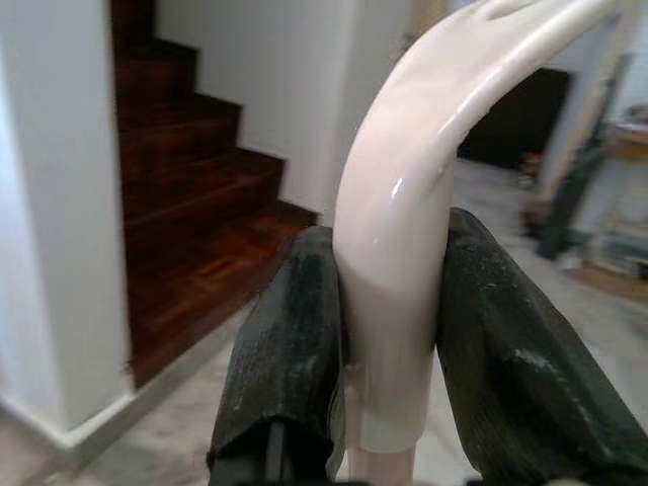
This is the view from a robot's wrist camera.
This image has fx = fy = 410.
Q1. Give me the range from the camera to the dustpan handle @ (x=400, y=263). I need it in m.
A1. 0.07 m

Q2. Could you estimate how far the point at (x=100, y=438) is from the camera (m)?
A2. 0.84 m

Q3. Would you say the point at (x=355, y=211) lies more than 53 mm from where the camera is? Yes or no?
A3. yes

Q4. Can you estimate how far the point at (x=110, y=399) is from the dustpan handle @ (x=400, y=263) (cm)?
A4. 104 cm

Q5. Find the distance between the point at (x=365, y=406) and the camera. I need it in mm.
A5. 86 mm

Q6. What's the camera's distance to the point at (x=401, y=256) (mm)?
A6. 67 mm

